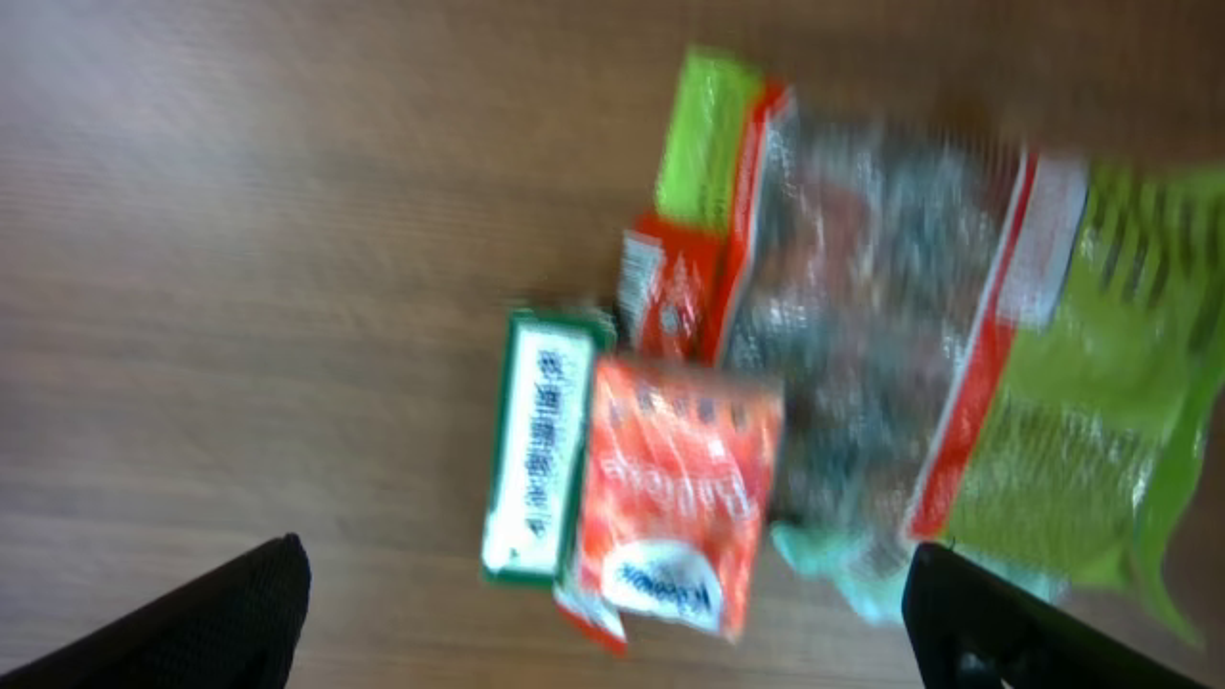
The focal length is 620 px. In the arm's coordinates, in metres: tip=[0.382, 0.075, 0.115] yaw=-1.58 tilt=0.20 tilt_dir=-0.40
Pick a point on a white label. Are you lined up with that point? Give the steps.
White label: at (556, 353)
Spot straight below the gripper: (585, 393)
Offset right in the image ≈ -0.008 m
Offset up in the image ≈ 0.008 m
Image right, in the arm's axes = (cos(yaw), sin(yaw)) = (cos(-1.58), sin(-1.58)) = (-0.009, -1.000)
Image up, in the arm's axes = (-sin(yaw), cos(yaw)) = (1.000, -0.009)
Move = offset right × image right + offset up × image up = -0.008 × (-0.009, -1.000) + 0.008 × (1.000, -0.009) = (0.008, 0.008) m
Target = tip + move = (0.382, 0.075) + (0.008, 0.008) = (0.390, 0.083) m
Distance to move = √(0.008² + 0.008²) = 0.011 m
Lined up (within 0.02 m)? 0.011 < 0.02, so yes
